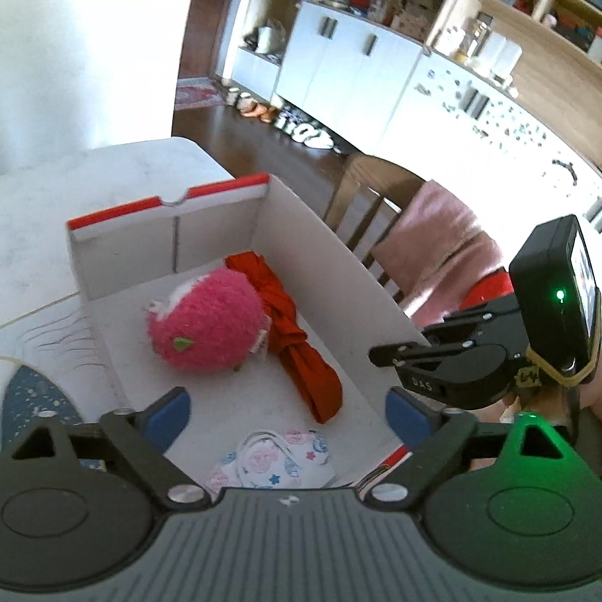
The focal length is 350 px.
**Question:** Suppose a robot drags the fluffy pink plush ball a little to the left. Relative to the image, is that away from the centre or toward the centre?
**Answer:** Away from the centre

**Question:** Of two statements, 'the fluffy pink plush ball is left of the centre' and 'the fluffy pink plush ball is right of the centre', which is true, the second or the first?
**Answer:** The first

**Question:** Using clock directions with 12 straight ahead, is the red-and-white cardboard box @ [130, 253] nearer 9 o'clock or 3 o'clock for someone in front of the camera facing it?
**Answer:** 3 o'clock

